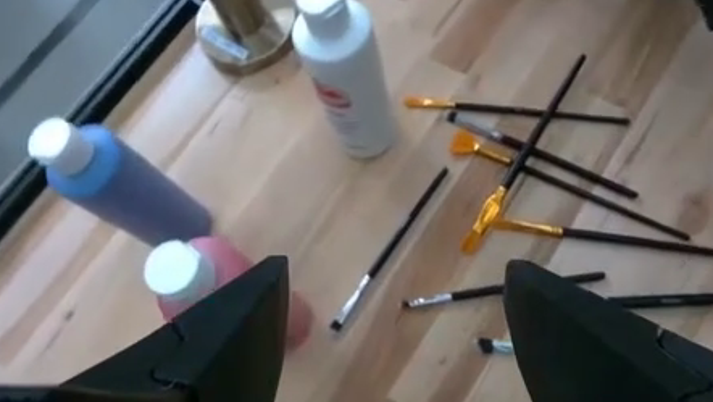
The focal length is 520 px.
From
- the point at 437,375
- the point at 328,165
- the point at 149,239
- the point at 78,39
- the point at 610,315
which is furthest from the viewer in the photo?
the point at 78,39

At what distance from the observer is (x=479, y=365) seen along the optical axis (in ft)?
1.166

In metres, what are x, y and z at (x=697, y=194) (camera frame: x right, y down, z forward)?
(0.240, -0.005, 0.369)

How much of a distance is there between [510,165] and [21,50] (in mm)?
1954

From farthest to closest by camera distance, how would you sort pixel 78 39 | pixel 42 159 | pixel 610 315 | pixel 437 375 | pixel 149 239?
pixel 78 39
pixel 149 239
pixel 437 375
pixel 42 159
pixel 610 315

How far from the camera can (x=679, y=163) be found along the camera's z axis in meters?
0.379

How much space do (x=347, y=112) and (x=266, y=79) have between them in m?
0.149

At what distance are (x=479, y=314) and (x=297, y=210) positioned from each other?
6.38 inches

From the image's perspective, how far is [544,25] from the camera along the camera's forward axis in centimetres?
44.3

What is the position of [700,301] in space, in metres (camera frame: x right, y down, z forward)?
(0.223, 0.065, 0.340)

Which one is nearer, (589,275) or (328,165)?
(589,275)

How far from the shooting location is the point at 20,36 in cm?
181.2

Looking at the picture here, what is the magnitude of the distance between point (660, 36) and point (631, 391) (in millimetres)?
440

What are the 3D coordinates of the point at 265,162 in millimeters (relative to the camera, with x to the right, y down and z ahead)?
(-78, -33, 447)

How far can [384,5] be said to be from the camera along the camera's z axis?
483mm

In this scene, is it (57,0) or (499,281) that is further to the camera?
(57,0)

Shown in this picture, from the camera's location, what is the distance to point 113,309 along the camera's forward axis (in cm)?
42.3

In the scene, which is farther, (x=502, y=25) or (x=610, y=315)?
(x=502, y=25)

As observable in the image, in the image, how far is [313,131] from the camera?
0.448 metres

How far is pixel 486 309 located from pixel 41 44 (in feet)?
6.363

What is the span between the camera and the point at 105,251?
445 millimetres

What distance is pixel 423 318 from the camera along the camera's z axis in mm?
374

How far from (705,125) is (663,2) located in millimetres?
116
